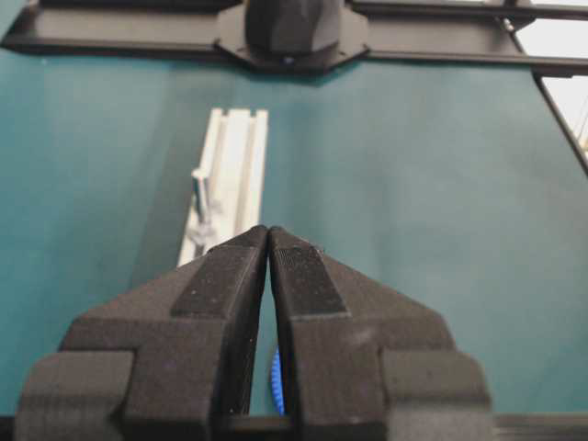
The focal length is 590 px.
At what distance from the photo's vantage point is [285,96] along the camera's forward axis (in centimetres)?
70.8

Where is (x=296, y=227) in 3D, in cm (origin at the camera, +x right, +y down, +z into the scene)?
(1.2, 1.0, 54.2)

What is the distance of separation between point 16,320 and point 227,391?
1.342 ft

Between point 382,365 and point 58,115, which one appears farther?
point 58,115

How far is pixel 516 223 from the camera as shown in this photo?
55.9 cm

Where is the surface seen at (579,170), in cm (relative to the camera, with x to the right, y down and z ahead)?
(31.8, -5.0, 62.6)

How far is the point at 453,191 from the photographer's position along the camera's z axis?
590mm

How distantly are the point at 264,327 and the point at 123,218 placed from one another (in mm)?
177

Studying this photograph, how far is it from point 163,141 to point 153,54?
7.17 inches

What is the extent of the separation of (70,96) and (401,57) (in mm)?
420

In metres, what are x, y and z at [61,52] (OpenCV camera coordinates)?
(-0.286, -0.211, 0.750)

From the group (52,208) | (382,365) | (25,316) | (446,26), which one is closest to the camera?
(382,365)

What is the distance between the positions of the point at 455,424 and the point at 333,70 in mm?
703

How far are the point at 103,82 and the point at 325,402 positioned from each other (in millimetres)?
693

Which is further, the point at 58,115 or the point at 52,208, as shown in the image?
the point at 58,115

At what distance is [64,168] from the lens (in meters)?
0.587

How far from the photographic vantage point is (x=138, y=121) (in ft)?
2.135

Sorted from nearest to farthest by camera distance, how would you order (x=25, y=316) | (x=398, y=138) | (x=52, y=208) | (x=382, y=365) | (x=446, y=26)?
(x=382, y=365)
(x=25, y=316)
(x=52, y=208)
(x=398, y=138)
(x=446, y=26)

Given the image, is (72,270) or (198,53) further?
(198,53)

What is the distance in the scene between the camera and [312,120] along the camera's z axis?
2.200ft

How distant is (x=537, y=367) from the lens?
1.415 feet

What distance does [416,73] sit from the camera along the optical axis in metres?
0.770

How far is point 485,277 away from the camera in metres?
0.504
